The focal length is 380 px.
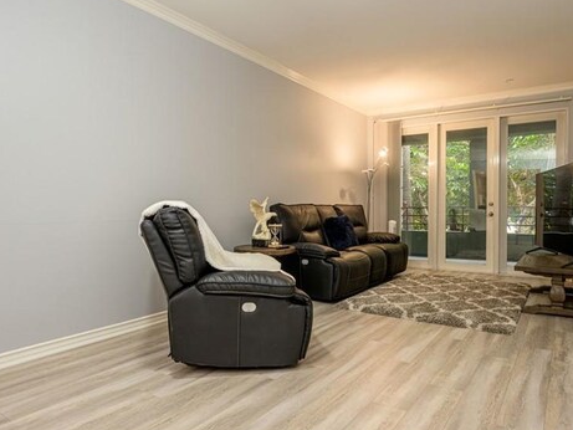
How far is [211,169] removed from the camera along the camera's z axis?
12.1ft

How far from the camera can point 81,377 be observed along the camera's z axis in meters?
2.28

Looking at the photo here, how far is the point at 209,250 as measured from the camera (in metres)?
2.44

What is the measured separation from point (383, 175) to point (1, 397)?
17.8 ft

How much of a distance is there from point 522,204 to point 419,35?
121 inches

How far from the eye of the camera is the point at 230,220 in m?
3.86

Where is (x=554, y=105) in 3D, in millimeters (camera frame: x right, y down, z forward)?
(3648, -1493, 4799)

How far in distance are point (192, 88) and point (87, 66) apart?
0.88 metres

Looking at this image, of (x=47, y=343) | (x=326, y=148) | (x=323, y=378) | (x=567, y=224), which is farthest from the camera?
(x=326, y=148)

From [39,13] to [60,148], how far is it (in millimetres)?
846

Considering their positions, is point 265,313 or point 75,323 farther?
point 75,323

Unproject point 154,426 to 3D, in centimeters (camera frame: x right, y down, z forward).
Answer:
(-56, 91, 172)

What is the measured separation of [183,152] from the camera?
11.2ft

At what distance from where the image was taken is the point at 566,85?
4621 mm

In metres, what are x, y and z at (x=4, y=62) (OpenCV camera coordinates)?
(-1.65, -0.90, 2.44)

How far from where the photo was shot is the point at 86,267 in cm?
281

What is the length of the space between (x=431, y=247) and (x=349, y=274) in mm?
2569

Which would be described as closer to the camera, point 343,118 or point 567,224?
point 567,224

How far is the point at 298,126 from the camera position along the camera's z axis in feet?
15.8

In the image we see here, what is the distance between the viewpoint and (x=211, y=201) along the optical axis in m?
3.68

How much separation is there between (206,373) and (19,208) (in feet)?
4.98

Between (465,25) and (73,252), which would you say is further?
(465,25)

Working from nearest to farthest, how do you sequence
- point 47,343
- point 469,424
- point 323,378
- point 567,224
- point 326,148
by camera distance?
point 469,424, point 323,378, point 47,343, point 567,224, point 326,148
